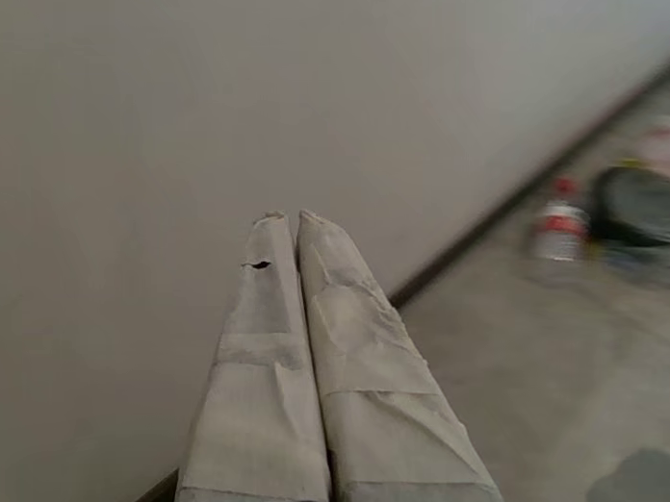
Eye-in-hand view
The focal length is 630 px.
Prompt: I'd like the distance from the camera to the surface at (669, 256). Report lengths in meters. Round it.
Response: 1.07 m

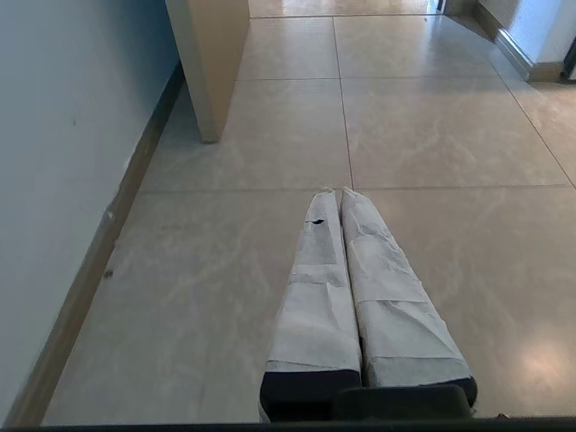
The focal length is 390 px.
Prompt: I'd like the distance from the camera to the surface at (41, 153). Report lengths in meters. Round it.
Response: 0.73 m

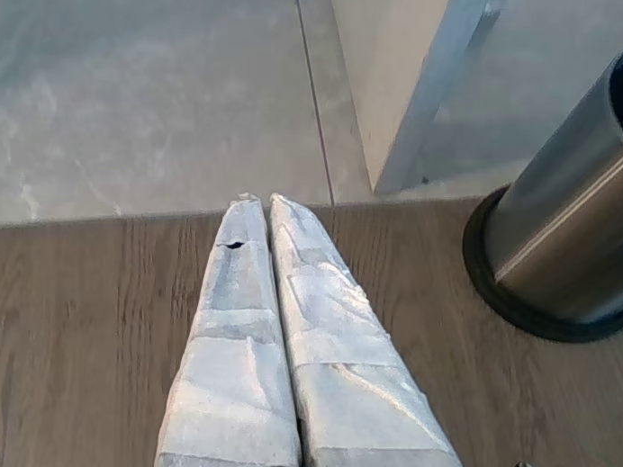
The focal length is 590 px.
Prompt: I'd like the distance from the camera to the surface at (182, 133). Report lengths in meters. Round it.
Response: 0.87 m

